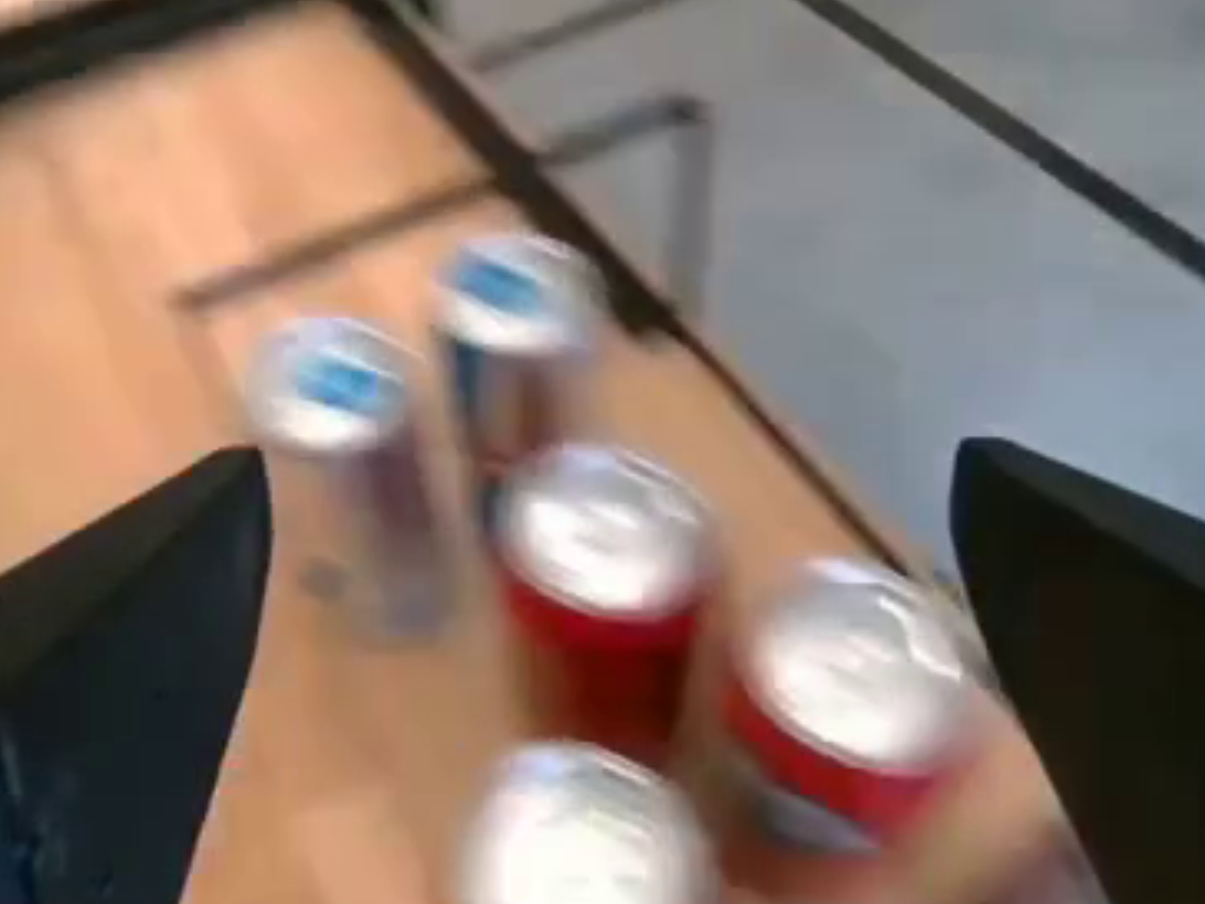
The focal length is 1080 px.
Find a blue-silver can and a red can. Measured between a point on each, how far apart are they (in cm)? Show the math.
Blue-silver can: at (521, 283), depth ≈ 34.6 cm
Red can: at (852, 697), depth ≈ 26.4 cm
Offset across the image ≈ 13.2 cm
Depth offset = 34.6 - 26.4 = 8.2 cm
Distance = sqrt(offset across the image^2 + depth offset^2) = sqrt(13.2^2 + 8.2^2) = 15.5 cm
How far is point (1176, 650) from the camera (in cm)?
7.6
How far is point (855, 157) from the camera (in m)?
1.858
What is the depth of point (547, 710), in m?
0.356
